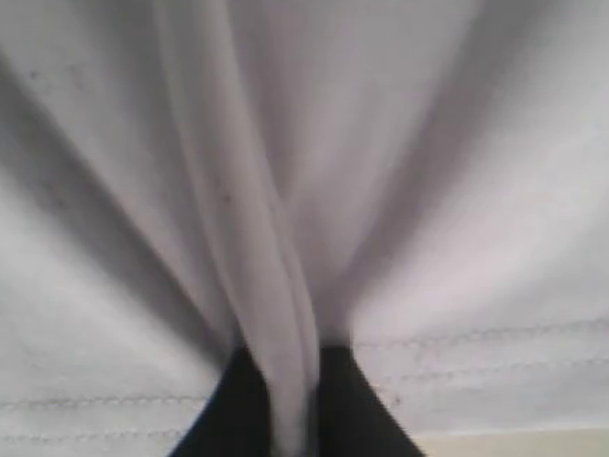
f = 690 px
The z-distance from the camera to the surface at [52, 379] is 0.122 m.
distance from the surface at [52, 379] to the surface at [193, 170] is roughly 0.048 m
From the viewpoint of this photo, the surface at [193, 170] is 0.106 m away.
Going straight from the surface at [528, 279] to the surface at [144, 226] covers 0.065 m.
The surface at [340, 216] lies at a distance from the surface at [106, 251] of about 0.038 m.
